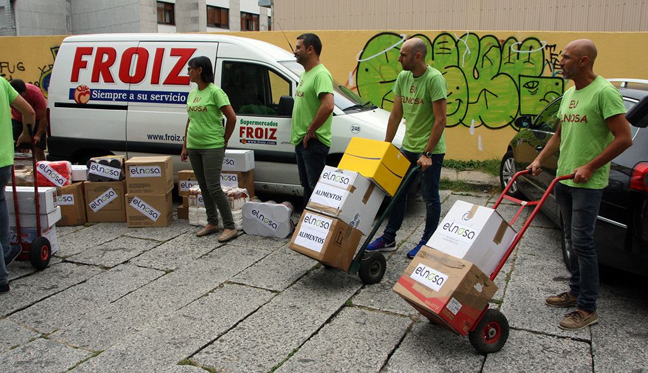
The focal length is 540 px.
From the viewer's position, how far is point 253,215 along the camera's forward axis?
5.74 meters

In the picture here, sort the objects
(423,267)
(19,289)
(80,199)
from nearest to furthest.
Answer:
(423,267) < (19,289) < (80,199)

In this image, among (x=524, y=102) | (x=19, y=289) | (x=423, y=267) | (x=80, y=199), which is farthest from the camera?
(x=524, y=102)

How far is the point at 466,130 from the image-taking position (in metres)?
9.38

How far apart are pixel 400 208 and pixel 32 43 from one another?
1026 cm

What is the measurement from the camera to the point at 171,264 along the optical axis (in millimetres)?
4898

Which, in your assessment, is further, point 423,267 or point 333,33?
point 333,33

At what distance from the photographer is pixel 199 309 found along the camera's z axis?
13.1 feet

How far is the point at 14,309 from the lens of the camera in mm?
4004

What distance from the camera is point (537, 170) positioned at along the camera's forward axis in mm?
3695

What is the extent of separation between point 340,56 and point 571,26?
5.11 m

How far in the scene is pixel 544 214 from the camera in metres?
6.10

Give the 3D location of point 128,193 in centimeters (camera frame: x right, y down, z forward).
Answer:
(-219, 8, 601)

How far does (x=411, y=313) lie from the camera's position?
3896 mm

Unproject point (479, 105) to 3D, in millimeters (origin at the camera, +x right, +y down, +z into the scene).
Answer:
(2682, -1399, 9273)

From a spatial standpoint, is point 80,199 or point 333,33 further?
point 333,33

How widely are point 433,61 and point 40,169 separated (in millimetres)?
6427

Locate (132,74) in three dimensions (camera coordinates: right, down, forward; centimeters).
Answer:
(-238, -139, 668)

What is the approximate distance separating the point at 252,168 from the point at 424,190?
2.24 m

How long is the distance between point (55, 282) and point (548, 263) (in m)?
4.32

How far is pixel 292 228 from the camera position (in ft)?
18.9

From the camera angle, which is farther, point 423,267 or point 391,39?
point 391,39

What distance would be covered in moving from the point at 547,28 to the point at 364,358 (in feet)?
33.3
